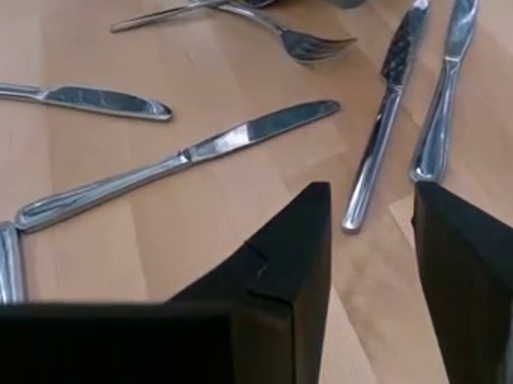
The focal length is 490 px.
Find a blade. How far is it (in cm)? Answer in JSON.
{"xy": [301, 113], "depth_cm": 33.6}
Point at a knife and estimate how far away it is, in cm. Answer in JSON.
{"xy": [47, 211], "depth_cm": 30.5}
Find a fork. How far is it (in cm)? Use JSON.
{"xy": [307, 48], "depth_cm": 37.9}
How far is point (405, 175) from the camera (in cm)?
29.7
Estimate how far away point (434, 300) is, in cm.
9.1
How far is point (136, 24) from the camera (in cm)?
42.8
